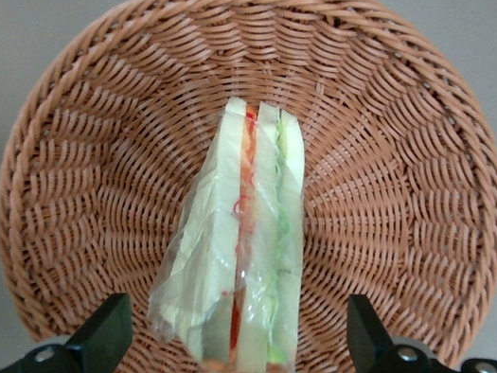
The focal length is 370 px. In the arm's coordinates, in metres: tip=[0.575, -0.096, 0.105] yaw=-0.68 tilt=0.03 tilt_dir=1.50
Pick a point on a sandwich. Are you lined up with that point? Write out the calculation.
Sandwich: at (243, 243)
Spot straight below the gripper: (242, 299)
Error right in the image ≈ 0.000 m
Error up in the image ≈ 0.025 m
Image right, in the arm's axes = (cos(yaw), sin(yaw)) = (cos(-0.68), sin(-0.68)) = (0.778, -0.629)
Image up, in the arm's axes = (-sin(yaw), cos(yaw)) = (0.629, 0.778)
Move = error right * image right + error up * image up = 0.000 * (0.778, -0.629) + 0.025 * (0.629, 0.778) = (0.016, 0.019) m
Goal = tip + move = (0.575, -0.096) + (0.016, 0.019) = (0.591, -0.077) m
Length of the move = sqrt(0.016^2 + 0.019^2) = 0.025 m
Lined up (within 0.02 m)? 0.025 >= 0.02, so no
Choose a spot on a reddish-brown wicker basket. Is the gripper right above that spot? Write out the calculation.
Reddish-brown wicker basket: at (409, 139)
Spot straight below the gripper: (242, 299)
Error right in the image ≈ 0.100 m
Error up in the image ≈ 0.068 m
Image right, in the arm's axes = (cos(yaw), sin(yaw)) = (cos(-0.68), sin(-0.68)) = (0.778, -0.629)
Image up, in the arm's axes = (-sin(yaw), cos(yaw)) = (0.629, 0.778)
Move = error right * image right + error up * image up = 0.100 * (0.778, -0.629) + 0.068 * (0.629, 0.778) = (0.121, -0.010) m
Goal = tip + move = (0.575, -0.096) + (0.121, -0.010) = (0.696, -0.106) m
Length of the move = sqrt(0.121^2 + (-0.010)^2) = 0.121 m
Lined up (within 0.02 m)? 0.121 >= 0.02, so no
